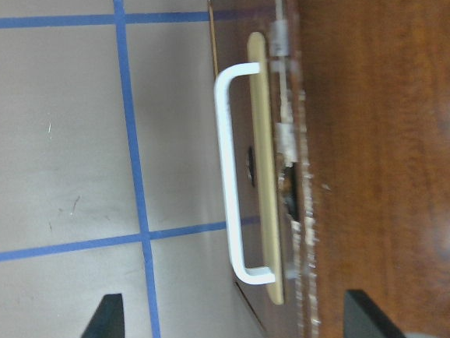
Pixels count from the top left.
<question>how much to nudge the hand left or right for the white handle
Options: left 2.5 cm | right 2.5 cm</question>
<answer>right 2.5 cm</answer>
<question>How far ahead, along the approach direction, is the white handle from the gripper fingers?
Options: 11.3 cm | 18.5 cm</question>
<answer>11.3 cm</answer>
